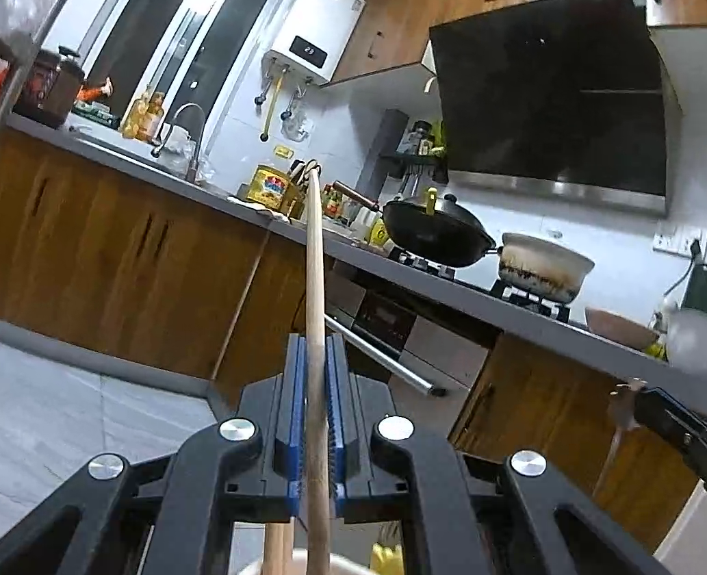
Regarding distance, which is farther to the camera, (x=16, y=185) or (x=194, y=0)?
(x=194, y=0)

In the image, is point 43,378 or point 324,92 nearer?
point 43,378

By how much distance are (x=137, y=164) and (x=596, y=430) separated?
1.416 m

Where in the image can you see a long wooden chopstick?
(314, 277)

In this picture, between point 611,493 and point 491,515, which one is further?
point 611,493

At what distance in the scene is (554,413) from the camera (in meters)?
0.577

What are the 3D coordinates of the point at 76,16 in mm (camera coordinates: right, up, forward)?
(-1164, 1139, 1221)

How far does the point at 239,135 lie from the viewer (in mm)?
1925

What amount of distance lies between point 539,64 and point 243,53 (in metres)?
1.548

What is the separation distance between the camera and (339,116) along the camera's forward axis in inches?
77.11

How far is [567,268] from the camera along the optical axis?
87.5 cm

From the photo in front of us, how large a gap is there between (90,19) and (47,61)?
1.437 feet

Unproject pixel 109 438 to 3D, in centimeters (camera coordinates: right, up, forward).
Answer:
(-71.7, -47.6, 105.8)

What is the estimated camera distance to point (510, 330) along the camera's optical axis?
0.655 metres

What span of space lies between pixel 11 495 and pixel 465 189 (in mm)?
1781

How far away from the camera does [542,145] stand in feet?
3.926

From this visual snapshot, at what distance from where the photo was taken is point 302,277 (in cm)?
128.1

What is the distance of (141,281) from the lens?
1.349 meters
